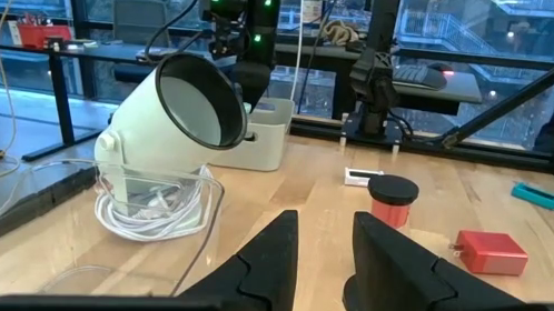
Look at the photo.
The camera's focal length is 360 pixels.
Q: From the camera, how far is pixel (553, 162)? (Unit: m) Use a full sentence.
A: The distance from the camera to pixel (553, 162) is 0.665 m.
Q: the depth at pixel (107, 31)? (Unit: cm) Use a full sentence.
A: The distance from the camera to pixel (107, 31) is 368.8 cm.
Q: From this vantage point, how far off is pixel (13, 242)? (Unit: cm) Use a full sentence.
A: From the viewpoint of this photo, pixel (13, 242) is 37.6 cm away.
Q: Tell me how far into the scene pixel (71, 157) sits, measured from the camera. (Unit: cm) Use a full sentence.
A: Relative to the camera, pixel (71, 157) sits at a depth of 279.4 cm.
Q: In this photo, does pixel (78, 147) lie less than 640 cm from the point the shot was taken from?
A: yes
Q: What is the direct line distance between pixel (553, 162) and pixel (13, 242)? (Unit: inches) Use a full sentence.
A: A straight line from pixel (553, 162) to pixel (13, 242) would be 33.7 in long.
